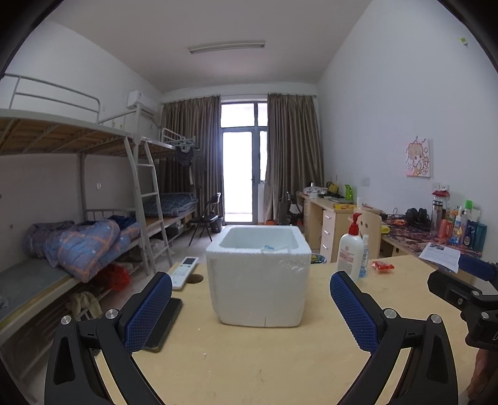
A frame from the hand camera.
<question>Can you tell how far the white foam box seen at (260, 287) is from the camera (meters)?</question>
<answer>0.309</answer>
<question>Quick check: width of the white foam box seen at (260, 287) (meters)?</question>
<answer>0.171</answer>
